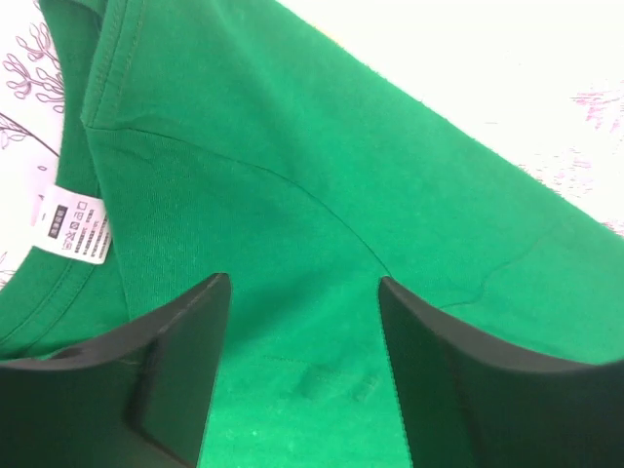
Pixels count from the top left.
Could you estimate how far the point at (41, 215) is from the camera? 15.6 centimeters
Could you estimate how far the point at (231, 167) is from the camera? 17.7 centimeters
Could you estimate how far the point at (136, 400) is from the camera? 7.1 centimeters
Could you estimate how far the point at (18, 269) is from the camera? 17.0 centimeters
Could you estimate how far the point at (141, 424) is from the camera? 7.4 centimeters
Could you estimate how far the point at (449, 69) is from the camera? 20.1 centimeters
